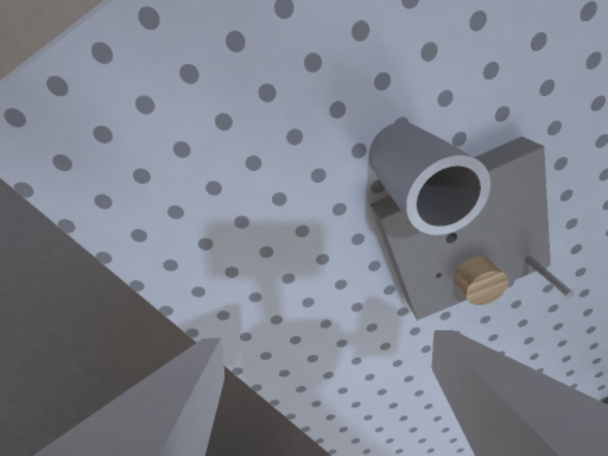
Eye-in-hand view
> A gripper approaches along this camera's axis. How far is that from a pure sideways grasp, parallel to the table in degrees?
58
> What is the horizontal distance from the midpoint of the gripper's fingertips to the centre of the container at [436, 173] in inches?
3
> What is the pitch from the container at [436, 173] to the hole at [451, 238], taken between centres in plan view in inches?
2
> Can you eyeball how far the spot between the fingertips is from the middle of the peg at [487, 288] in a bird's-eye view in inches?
4
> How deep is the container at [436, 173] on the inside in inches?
2
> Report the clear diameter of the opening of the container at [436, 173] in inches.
1
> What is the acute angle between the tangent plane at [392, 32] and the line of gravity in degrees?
90
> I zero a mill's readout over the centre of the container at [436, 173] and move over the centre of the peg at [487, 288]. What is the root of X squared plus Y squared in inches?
4
